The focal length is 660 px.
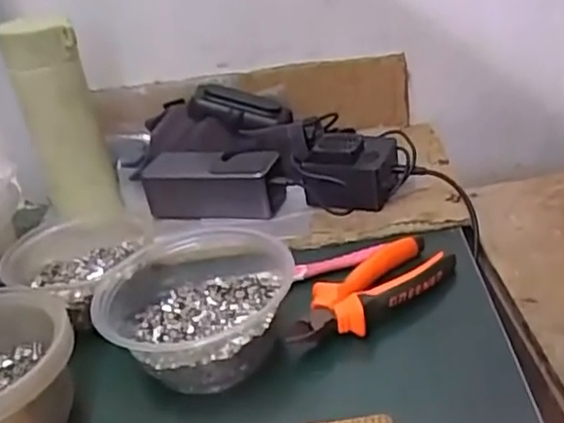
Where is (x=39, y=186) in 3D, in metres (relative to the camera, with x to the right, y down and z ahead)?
(-0.259, -0.027, 0.739)

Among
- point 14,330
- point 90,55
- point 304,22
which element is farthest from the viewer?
point 90,55

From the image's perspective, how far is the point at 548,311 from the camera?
487 mm

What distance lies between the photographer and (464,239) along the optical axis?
55.7 cm

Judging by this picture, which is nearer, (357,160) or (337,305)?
(337,305)

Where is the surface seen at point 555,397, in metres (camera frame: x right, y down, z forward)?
(0.188, 0.128, 0.439)

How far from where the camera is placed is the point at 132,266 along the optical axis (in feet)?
1.69

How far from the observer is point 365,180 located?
0.59 meters

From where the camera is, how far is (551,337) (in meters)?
0.46

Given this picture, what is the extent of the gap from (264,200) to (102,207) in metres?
0.16

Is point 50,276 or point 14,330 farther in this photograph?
point 50,276

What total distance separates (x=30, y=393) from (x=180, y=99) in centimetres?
43.6

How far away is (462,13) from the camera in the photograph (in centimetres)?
73.1

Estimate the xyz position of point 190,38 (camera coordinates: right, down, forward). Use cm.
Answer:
(-10.2, -19.4, 76.0)

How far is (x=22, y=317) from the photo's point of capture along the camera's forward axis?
45.7 centimetres

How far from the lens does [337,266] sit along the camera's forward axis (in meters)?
0.55

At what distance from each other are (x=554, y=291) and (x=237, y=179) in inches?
11.50

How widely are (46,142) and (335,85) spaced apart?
0.32 m

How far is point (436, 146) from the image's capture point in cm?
71.5

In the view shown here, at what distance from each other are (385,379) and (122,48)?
0.52 meters

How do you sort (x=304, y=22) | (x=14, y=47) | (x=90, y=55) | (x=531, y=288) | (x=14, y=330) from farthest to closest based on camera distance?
(x=90, y=55) → (x=304, y=22) → (x=14, y=47) → (x=531, y=288) → (x=14, y=330)

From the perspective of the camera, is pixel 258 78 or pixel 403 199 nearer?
pixel 403 199

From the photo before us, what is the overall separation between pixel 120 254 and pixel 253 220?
0.12 metres
